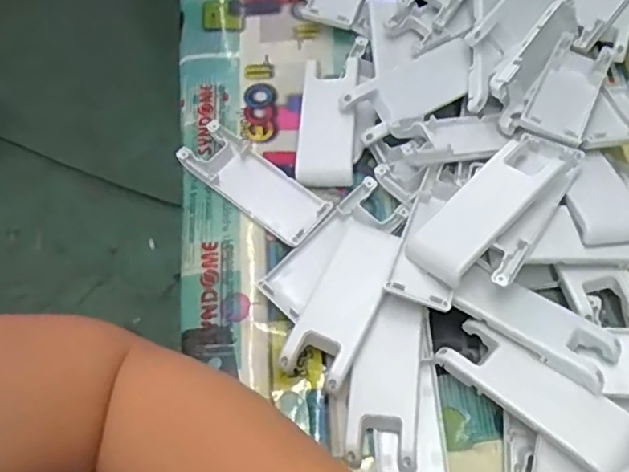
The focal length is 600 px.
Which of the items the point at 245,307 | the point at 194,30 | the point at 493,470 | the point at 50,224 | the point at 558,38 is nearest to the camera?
the point at 493,470

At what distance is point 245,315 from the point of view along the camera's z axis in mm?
366

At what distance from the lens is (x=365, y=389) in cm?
33.2

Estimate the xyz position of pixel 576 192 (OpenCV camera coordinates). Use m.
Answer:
(0.156, -0.026, 0.355)

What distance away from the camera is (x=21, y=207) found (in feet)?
4.090

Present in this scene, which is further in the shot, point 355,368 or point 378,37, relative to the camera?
point 378,37

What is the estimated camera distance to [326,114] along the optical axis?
1.358ft

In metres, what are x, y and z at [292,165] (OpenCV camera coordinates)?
(-0.015, -0.048, 0.410)

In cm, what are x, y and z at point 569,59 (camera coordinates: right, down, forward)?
(17.9, -12.4, 41.9)

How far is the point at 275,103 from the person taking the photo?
17.25 inches

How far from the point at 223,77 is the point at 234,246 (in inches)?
5.53

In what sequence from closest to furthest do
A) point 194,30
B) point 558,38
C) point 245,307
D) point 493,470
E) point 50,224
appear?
1. point 493,470
2. point 245,307
3. point 558,38
4. point 194,30
5. point 50,224

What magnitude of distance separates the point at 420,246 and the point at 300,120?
133 mm

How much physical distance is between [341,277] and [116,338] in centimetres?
13.3

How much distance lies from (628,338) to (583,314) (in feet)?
0.088

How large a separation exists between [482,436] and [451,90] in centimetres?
22.5

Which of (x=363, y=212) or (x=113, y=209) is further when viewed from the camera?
(x=113, y=209)

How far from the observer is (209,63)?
0.454 m

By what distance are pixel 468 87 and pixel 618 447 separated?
9.46 inches

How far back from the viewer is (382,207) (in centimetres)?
39.9

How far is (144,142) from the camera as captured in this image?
1.359 m

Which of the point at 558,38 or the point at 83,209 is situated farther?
the point at 83,209

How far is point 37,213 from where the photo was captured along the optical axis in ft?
4.071
